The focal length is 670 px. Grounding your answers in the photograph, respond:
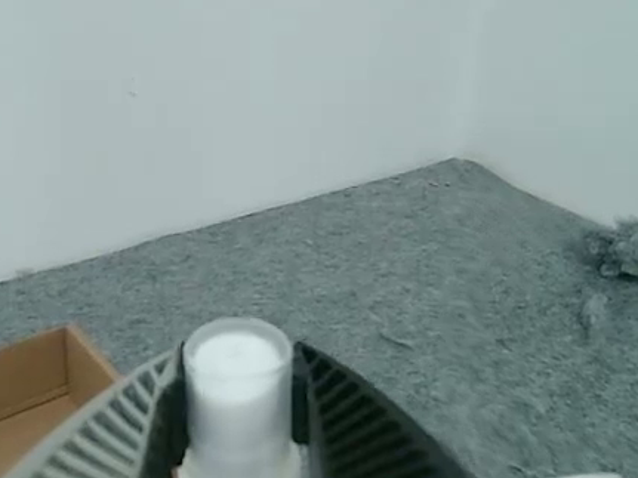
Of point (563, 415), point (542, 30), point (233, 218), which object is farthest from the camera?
point (542, 30)

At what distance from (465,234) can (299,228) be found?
157 mm

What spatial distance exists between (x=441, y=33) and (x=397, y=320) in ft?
1.17

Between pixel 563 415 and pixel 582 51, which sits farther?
pixel 582 51

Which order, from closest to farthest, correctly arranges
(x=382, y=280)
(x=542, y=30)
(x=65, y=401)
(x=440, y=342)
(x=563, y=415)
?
(x=65, y=401) < (x=563, y=415) < (x=440, y=342) < (x=382, y=280) < (x=542, y=30)

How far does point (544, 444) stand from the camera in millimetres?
408

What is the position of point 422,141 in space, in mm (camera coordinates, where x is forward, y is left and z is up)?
(776, -118, 112)

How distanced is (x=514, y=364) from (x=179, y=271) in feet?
0.86

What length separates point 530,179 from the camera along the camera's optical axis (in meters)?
0.76

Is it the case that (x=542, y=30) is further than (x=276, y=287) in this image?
Yes

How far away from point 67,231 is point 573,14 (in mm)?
514

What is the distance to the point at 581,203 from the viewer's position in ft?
2.36

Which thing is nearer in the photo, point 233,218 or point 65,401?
point 65,401

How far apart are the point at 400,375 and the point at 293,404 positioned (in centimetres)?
34.0

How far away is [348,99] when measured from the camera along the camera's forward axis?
66.7 centimetres

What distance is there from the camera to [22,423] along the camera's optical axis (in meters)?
0.37

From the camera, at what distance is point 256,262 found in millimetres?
556

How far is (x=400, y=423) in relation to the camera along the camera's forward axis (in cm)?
10.4

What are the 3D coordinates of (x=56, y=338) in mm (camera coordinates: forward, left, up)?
(371, 149, -57)

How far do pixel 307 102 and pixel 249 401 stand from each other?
0.54 meters

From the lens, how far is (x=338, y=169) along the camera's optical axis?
0.70m

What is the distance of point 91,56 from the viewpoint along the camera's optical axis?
18.55 inches

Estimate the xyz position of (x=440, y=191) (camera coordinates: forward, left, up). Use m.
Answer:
(0.724, -0.129, 0.050)
